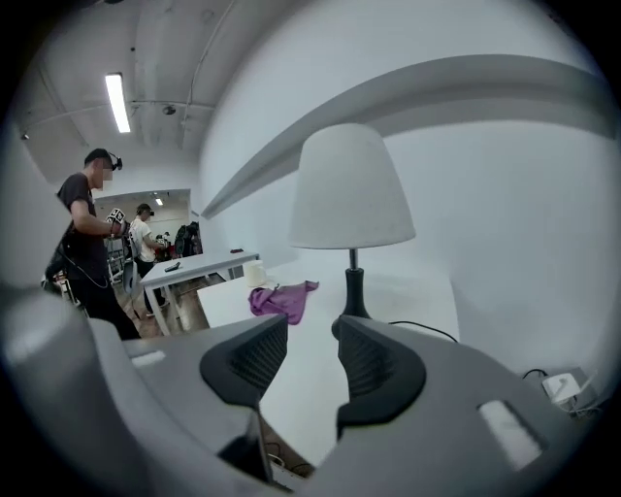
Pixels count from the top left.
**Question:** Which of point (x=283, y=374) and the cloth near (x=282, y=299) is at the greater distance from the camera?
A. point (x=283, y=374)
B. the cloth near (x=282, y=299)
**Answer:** B

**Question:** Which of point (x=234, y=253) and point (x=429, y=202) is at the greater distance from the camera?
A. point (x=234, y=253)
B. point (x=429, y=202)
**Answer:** A

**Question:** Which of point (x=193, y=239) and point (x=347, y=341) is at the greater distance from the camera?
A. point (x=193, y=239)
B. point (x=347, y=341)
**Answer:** A

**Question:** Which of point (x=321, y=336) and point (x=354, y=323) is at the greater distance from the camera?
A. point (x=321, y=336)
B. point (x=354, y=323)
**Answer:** A

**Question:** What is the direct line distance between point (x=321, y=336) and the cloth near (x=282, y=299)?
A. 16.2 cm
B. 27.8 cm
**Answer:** A

